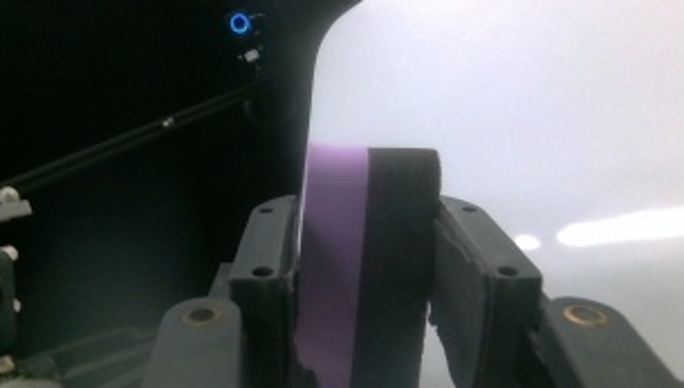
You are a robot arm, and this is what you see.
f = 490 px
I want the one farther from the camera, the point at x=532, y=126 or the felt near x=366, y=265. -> The point at x=532, y=126 is further.
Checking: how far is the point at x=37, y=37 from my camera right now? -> 1.119 m.
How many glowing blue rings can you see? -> One
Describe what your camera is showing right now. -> A gripper's two dark fingers hold a block with a purple layer and a black layer, in front of a glossy white surface on the right and a dark background on the left.
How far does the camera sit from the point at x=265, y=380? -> About 0.076 m from the camera.
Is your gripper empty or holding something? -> Holding something
